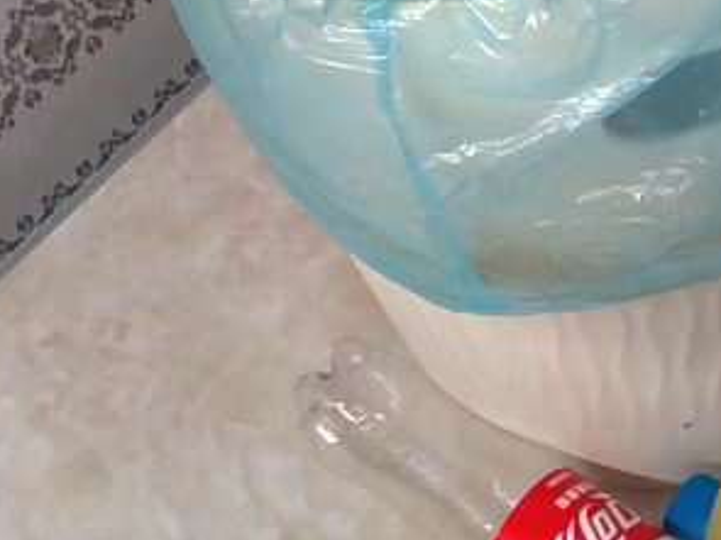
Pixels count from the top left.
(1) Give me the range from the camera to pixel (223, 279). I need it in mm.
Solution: approximately 568 mm
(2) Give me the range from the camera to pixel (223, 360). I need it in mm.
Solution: approximately 534 mm
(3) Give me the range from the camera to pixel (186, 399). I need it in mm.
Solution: approximately 526 mm
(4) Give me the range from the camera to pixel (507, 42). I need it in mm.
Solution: approximately 198 mm
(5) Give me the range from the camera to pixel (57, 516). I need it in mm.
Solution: approximately 505 mm
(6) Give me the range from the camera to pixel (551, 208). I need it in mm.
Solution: approximately 237 mm
